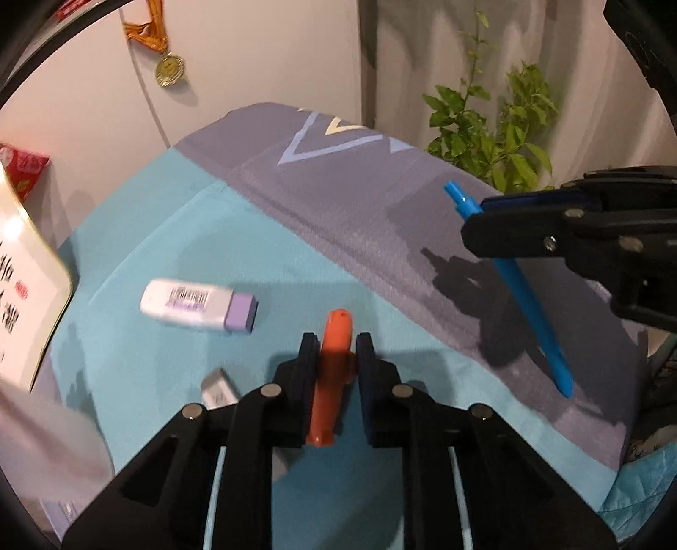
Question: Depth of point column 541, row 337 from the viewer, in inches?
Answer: 3.7 in, roughly.

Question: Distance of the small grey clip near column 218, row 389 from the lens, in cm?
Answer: About 10.9 cm.

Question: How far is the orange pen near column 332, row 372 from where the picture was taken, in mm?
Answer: Roughly 108 mm from the viewpoint.

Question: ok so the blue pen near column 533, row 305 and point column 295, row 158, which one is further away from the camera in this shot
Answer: Point column 295, row 158 is further.

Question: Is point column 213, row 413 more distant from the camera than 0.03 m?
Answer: yes

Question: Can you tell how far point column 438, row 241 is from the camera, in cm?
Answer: Around 15.9 cm.

